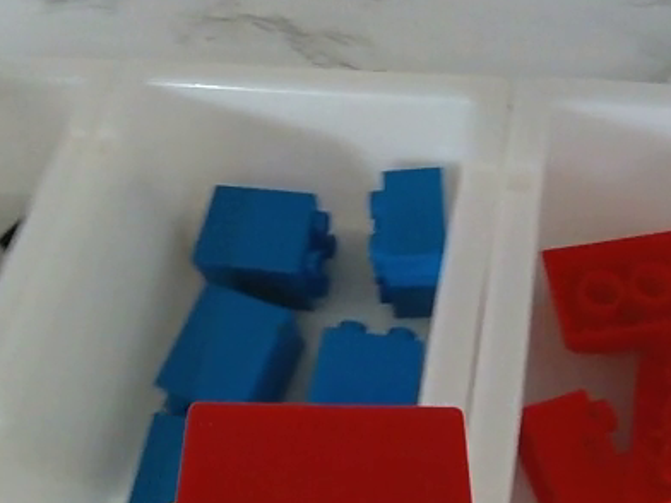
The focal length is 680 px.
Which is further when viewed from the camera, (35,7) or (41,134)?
(35,7)

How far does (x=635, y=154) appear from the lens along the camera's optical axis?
0.186 m

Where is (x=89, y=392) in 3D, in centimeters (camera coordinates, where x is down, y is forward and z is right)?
(4.4, 20.3, -7.6)

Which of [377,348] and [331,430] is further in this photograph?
[377,348]

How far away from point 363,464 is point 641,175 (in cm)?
15.3

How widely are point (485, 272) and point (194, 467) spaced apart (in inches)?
4.28

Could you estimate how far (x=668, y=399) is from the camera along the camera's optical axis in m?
0.186

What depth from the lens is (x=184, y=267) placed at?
25.6cm

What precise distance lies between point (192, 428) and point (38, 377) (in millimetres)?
123

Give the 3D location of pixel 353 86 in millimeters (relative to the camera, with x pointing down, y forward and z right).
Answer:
(-48, 198, 5)

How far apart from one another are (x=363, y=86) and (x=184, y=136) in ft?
0.206

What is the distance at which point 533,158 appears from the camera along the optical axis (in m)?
0.177

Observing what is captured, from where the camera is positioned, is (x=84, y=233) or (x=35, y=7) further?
(x=35, y=7)

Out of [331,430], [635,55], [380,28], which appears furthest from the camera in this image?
[380,28]

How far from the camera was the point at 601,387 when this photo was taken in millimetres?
217

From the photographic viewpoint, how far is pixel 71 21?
353mm

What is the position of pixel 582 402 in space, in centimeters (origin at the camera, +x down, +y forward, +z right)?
(4.3, 19.0, 7.0)

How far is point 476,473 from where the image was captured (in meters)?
0.142

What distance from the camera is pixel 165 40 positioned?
335 millimetres

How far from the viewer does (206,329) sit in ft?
0.708

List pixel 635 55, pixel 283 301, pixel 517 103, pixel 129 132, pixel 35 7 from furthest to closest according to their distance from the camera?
pixel 35 7, pixel 635 55, pixel 283 301, pixel 129 132, pixel 517 103

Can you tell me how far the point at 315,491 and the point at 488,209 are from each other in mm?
117

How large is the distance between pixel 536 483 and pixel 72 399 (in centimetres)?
13.7
